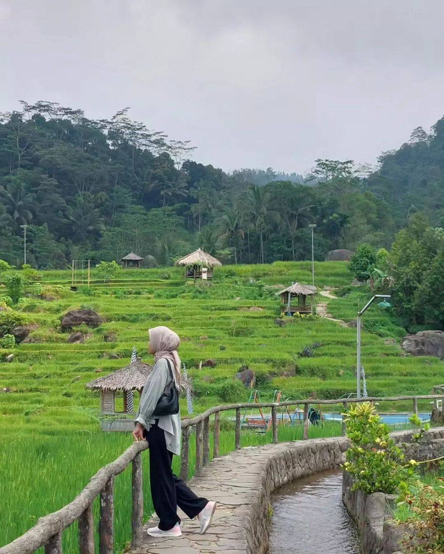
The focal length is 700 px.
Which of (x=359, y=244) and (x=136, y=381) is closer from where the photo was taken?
(x=136, y=381)

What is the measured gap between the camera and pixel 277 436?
1242 centimetres

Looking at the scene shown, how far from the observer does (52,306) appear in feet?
132

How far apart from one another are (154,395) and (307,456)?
6.89m

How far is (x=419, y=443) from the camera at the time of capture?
12359 mm

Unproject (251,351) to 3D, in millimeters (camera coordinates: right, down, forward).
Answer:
(1319, 3321, 31375)

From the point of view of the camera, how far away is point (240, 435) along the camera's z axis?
1344cm

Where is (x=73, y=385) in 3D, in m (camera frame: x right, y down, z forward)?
(-5.44, 3.98, 25.66)

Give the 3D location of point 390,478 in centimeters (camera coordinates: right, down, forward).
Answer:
(175, 211, 733)

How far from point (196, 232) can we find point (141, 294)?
1328 inches

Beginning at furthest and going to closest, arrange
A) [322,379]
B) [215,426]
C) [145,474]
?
[322,379]
[215,426]
[145,474]

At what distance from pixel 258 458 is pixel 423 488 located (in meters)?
5.50

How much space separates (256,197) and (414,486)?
190ft

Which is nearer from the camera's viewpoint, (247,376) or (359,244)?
(247,376)

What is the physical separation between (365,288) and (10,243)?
36.6m

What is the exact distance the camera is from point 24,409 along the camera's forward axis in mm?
22469

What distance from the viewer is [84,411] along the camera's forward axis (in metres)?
21.2

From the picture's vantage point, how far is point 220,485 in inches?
305

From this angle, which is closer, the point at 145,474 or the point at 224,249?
the point at 145,474

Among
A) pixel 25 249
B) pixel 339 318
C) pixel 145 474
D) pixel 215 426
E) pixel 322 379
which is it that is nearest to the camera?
pixel 145 474

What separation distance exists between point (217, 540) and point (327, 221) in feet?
204

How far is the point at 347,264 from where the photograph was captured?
55.9 metres

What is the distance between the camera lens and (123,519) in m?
5.83
